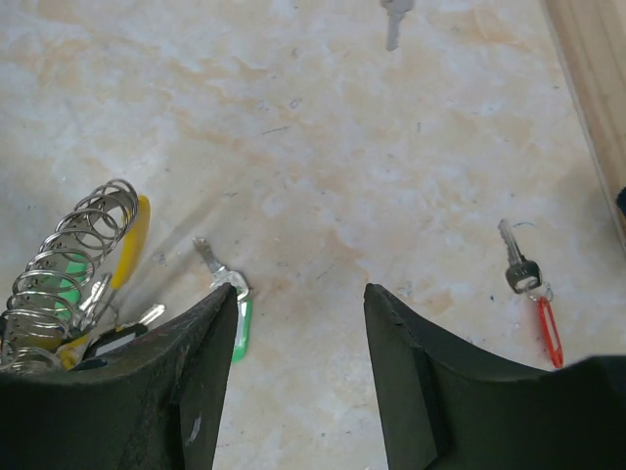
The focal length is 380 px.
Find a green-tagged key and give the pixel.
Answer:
(242, 330)

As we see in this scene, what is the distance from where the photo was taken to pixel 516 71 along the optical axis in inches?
11.21

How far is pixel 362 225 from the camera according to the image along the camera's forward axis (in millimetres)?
270

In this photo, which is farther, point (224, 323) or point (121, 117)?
point (121, 117)

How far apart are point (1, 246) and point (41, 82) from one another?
11.9 cm

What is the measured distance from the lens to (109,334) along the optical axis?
0.250 m

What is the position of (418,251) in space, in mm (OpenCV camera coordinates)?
(74, 9, 270)

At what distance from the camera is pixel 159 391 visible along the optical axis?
68 millimetres

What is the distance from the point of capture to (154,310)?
260mm

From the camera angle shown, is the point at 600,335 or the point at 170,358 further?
the point at 600,335

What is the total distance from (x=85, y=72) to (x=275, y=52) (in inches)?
5.41

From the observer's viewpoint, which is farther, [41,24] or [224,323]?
[41,24]

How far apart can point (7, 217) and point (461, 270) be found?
1.044 feet

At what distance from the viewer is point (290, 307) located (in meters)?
0.263

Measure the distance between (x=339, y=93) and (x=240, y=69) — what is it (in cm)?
7.5

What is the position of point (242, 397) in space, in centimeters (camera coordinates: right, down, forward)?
(-4.8, 10.7, 25.7)

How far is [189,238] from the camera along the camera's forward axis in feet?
0.870

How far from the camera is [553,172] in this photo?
27.9cm
